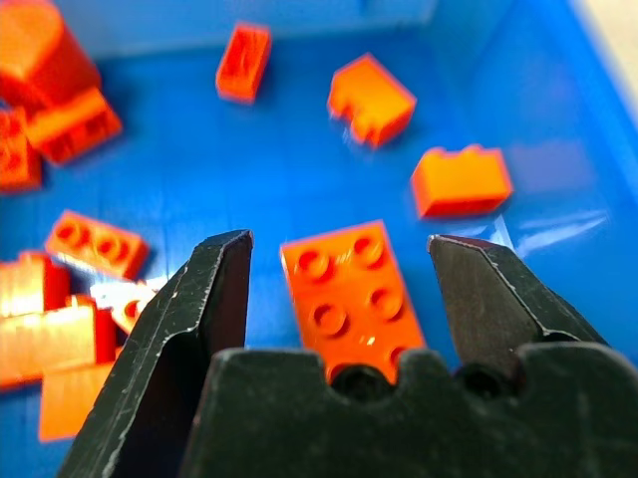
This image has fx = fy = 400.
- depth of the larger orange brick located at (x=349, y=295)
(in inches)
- About 4.0 in
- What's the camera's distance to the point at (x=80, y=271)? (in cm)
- About 12.9 cm
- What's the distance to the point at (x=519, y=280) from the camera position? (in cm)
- About 7.4 cm
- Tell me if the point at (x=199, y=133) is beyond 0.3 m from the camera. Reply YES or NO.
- NO
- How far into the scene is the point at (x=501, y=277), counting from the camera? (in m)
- About 0.076 m
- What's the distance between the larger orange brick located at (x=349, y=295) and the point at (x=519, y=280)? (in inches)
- About 1.6 in
